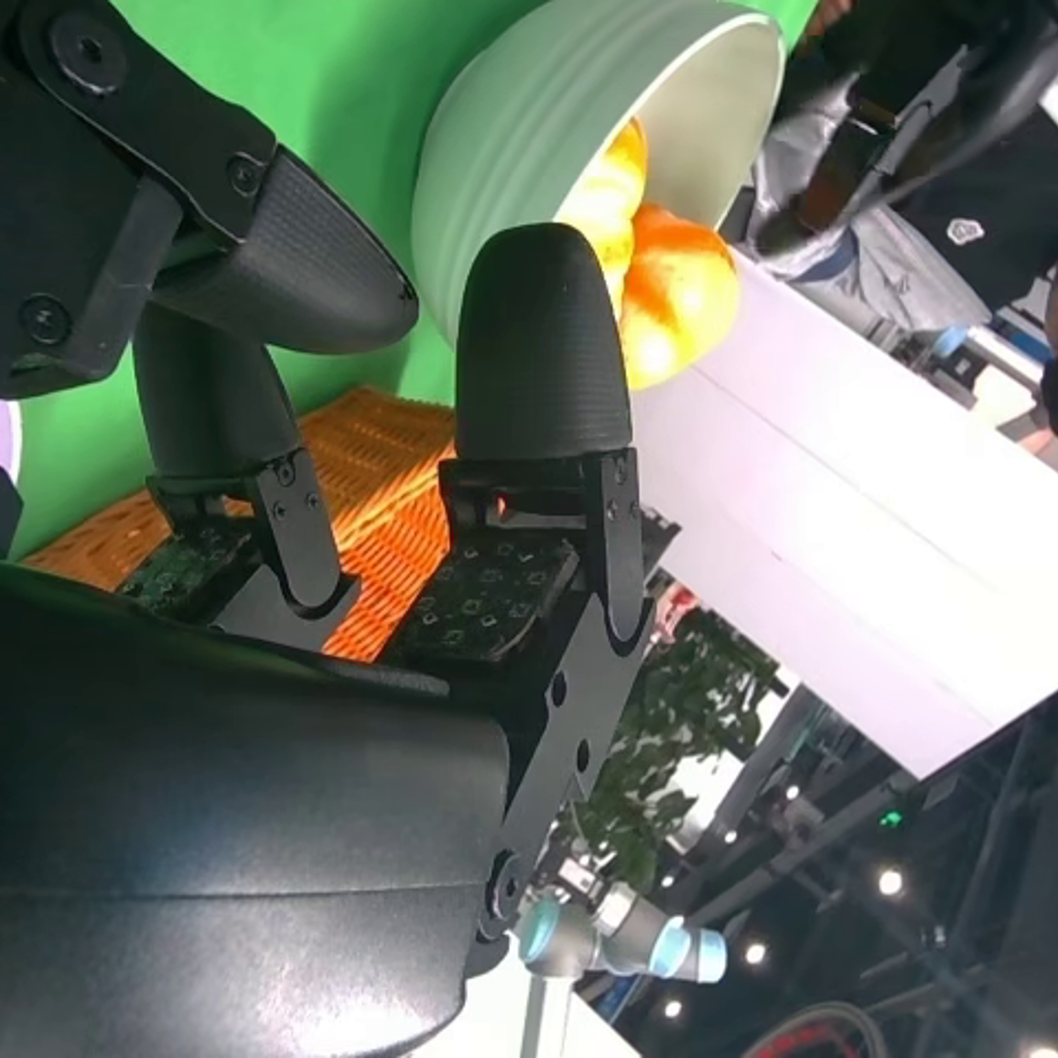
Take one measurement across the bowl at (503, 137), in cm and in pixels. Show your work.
Actual span ≈ 17.0 cm
Opposite edges: (412, 211), (783, 47)
Span in pixels = √((783 - 412)² + (211 - 47)²) = 406 px
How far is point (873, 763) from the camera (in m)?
5.22
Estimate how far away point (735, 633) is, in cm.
463.8
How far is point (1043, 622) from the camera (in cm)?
234.7
